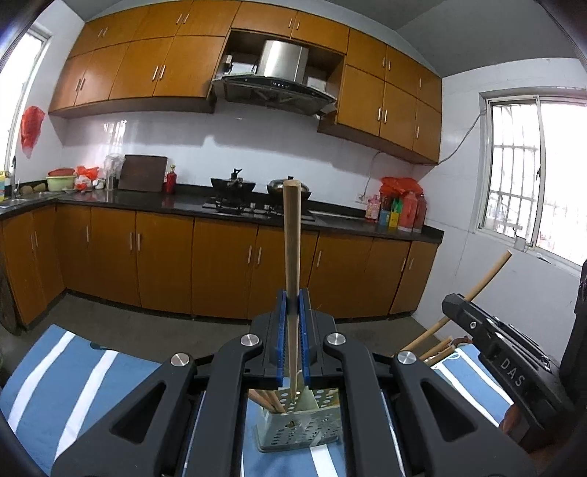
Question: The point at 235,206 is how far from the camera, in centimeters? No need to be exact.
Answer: 143

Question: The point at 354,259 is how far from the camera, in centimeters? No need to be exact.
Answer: 154

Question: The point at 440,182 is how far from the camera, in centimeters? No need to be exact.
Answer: 175

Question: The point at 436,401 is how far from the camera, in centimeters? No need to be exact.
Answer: 4

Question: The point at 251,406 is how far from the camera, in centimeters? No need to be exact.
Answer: 31

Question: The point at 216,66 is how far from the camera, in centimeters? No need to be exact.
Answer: 114

